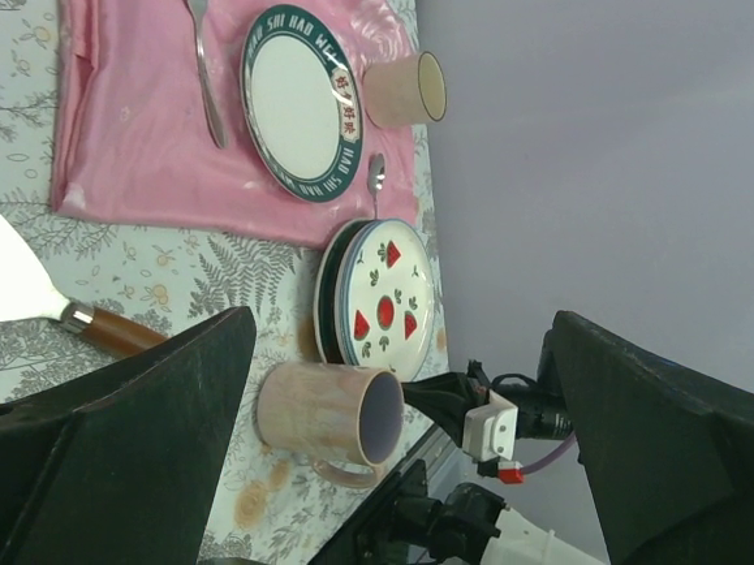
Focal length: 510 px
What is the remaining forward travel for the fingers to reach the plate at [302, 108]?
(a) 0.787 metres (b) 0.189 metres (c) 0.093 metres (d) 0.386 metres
d
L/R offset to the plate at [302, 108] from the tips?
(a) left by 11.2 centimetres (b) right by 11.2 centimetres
a
